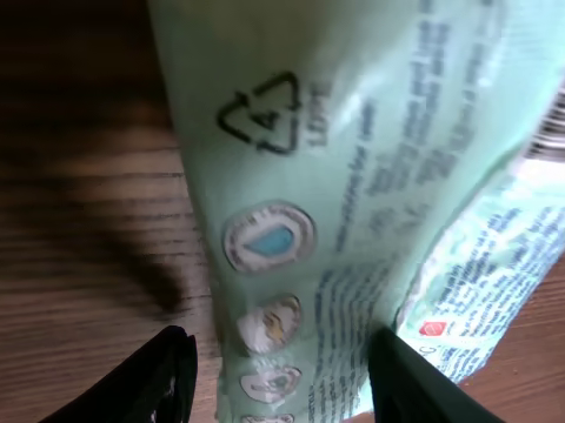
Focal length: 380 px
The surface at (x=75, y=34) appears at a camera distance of 0.053 m.
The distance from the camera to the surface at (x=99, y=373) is 0.106 m.
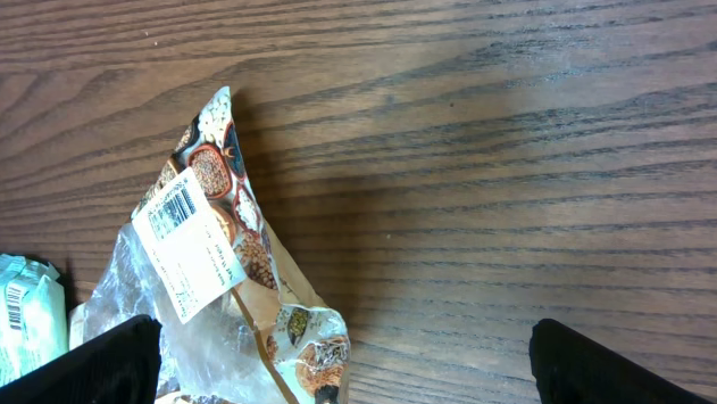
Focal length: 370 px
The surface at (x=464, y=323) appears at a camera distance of 0.152 m.
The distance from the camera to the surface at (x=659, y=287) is 0.128 m.
